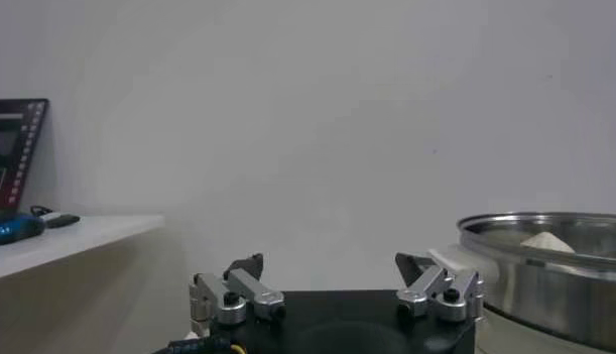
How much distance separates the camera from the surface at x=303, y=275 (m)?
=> 0.660 meters.
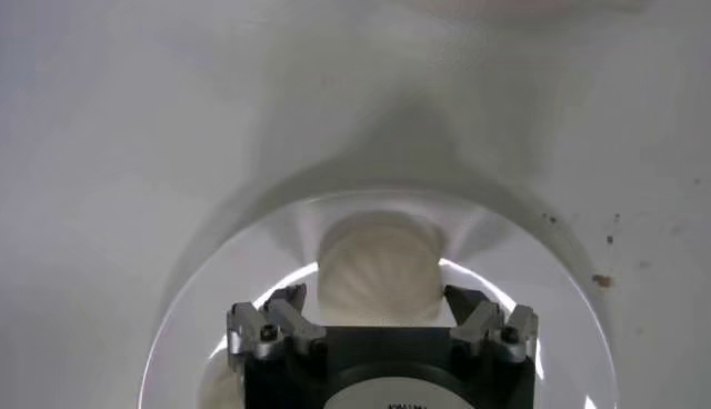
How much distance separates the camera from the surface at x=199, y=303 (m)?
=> 0.230 meters.
